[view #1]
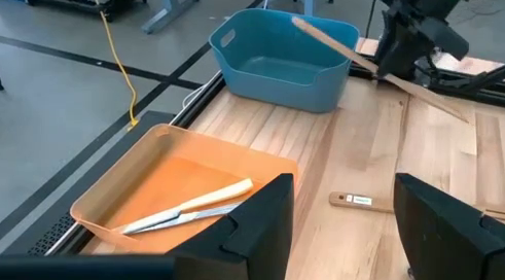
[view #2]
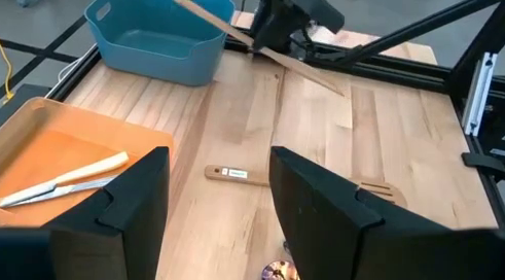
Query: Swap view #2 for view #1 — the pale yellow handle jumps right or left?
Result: right
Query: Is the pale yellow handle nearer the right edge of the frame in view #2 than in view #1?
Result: no
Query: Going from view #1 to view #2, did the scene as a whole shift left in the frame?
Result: yes
